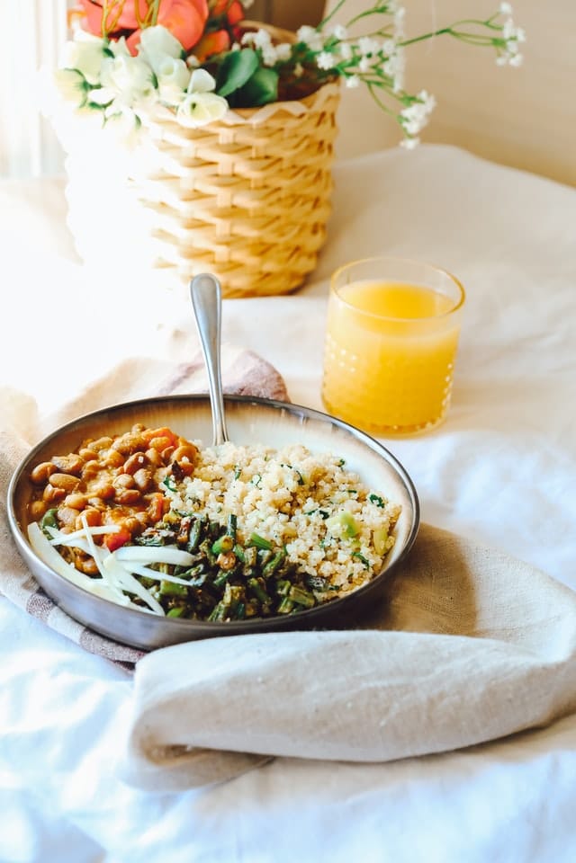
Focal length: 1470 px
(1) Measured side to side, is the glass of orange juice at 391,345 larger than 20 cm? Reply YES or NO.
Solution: NO
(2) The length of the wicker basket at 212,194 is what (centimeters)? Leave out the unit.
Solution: 16.3
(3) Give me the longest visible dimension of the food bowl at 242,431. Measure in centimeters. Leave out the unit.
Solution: 20.2
